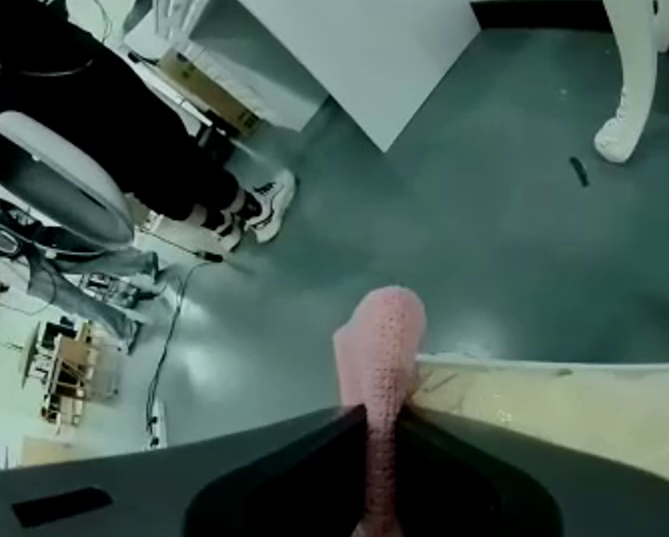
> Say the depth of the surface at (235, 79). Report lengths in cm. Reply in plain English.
Roughly 109.8cm from the viewpoint.
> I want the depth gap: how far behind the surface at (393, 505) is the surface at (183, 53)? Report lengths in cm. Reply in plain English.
by 108.6cm
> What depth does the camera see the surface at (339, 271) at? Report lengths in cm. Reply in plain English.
That's 81.8cm.
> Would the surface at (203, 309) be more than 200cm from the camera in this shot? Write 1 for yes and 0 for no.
0
